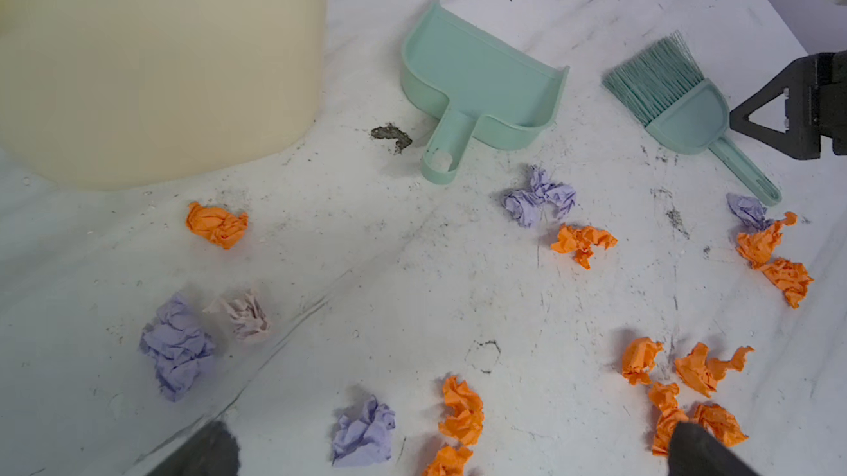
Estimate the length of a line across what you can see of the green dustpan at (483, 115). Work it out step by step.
Real span ≈ 11.4 cm
Opposite edges: (402, 72), (531, 141)
Span in the image = √((531 - 402)² + (141 - 72)²) = 146 px
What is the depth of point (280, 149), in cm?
31.1
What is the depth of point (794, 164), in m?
0.463
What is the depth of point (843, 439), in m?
0.327
